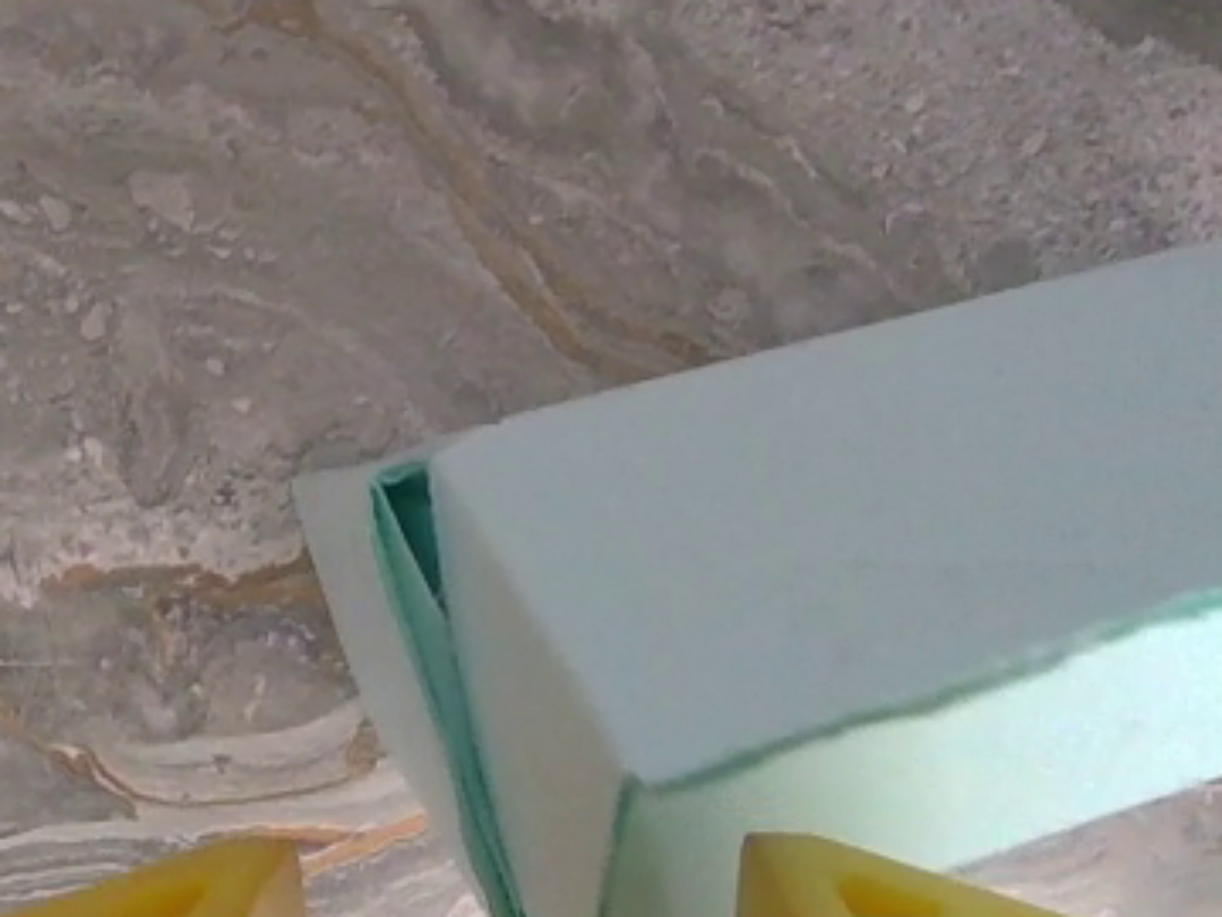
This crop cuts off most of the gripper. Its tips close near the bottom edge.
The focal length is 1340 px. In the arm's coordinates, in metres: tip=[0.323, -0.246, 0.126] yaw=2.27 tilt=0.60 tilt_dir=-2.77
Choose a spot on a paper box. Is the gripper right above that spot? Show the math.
Paper box: at (938, 589)
Going straight down, the gripper lands at: (360, 734)
Offset right in the image ≈ 0.040 m
Offset up in the image ≈ 0.023 m
Image right, in the arm's axes = (cos(yaw), sin(yaw)) = (cos(2.27), sin(2.27)) = (-0.644, 0.765)
Image up, in the arm's axes = (-sin(yaw), cos(yaw)) = (-0.765, -0.644)
Move = offset right × image right + offset up × image up = 0.040 × (-0.644, 0.765) + 0.023 × (-0.765, -0.644) = (-0.043, 0.016) m
Goal = tip + move = (0.323, -0.246) + (-0.043, 0.016) = (0.280, -0.230) m
Length of the move = √((-0.043)² + 0.016²) = 0.046 m
Lined up (within 0.02 m)? 0.046 ≥ 0.02, so no
